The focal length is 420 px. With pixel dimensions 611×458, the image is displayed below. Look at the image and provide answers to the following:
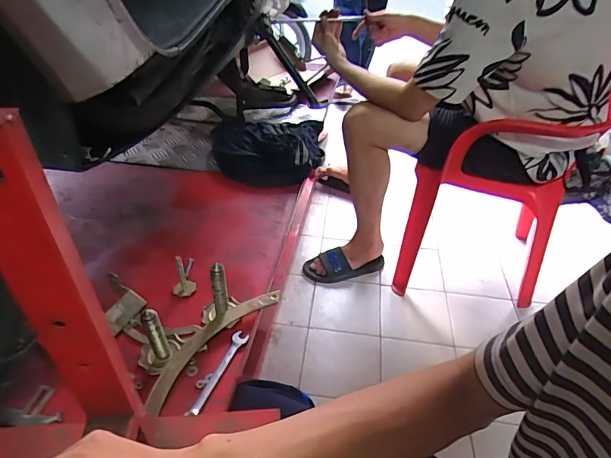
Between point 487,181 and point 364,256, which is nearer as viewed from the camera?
point 487,181

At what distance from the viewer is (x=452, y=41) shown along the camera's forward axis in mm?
823

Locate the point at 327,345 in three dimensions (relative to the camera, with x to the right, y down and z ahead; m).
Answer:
(0.059, 0.317, 1.154)

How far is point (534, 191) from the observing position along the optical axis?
1.133 meters

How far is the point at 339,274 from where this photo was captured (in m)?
1.343

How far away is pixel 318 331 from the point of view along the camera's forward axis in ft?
3.900

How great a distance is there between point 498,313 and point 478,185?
15.94 inches

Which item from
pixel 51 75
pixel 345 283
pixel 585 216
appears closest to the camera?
pixel 51 75

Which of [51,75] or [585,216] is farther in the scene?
[585,216]

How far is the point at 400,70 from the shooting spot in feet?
4.619

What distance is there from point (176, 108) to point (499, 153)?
80.6 cm

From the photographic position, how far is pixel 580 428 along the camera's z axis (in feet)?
1.011

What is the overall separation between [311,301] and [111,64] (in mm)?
964

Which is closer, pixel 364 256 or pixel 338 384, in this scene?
pixel 338 384

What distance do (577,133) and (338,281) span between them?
2.435ft

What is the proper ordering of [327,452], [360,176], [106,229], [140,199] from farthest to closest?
[360,176] → [140,199] → [106,229] → [327,452]

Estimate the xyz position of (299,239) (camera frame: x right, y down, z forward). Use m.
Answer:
(-0.023, 0.036, 1.492)

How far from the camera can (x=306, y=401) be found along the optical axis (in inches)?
22.52

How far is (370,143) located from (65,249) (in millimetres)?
883

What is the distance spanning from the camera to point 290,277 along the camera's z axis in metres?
1.367

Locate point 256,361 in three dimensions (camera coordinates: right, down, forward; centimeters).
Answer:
(-12.6, 34.0, 108.8)

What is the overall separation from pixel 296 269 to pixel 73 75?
104.7 centimetres

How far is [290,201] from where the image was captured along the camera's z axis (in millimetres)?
822
